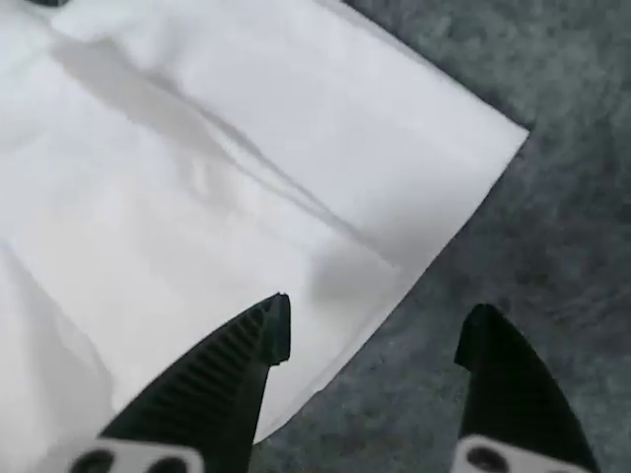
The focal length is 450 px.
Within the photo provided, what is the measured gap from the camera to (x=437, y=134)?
129mm

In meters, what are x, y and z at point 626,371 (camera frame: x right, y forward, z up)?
(0.113, 0.160, -0.050)

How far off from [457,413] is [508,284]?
58 mm

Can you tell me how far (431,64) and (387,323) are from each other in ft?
0.282

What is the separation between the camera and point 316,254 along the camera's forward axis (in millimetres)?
148

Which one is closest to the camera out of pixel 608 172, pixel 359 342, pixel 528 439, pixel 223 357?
pixel 528 439

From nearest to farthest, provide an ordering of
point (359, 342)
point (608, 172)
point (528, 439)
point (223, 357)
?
point (528, 439)
point (223, 357)
point (608, 172)
point (359, 342)

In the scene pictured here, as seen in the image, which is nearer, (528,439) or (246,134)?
(528,439)

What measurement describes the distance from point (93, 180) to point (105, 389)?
0.293 feet

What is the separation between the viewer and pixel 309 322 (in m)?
0.160

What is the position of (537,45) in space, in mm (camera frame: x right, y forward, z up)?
(59, 118, 49)

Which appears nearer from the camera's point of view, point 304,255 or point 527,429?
point 527,429

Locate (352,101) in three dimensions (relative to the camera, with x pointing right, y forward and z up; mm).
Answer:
(12, 127, 37)

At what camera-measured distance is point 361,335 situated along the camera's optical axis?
0.161m

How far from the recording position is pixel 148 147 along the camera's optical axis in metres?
0.138

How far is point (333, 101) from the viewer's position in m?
0.127

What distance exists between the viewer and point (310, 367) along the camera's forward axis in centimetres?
16.7

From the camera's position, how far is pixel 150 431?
3.13 inches

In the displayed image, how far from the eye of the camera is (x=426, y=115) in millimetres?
127

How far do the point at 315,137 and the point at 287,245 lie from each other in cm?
3.7

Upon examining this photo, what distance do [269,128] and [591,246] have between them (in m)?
0.106

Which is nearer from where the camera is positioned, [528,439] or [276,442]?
[528,439]

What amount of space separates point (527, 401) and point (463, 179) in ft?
0.223
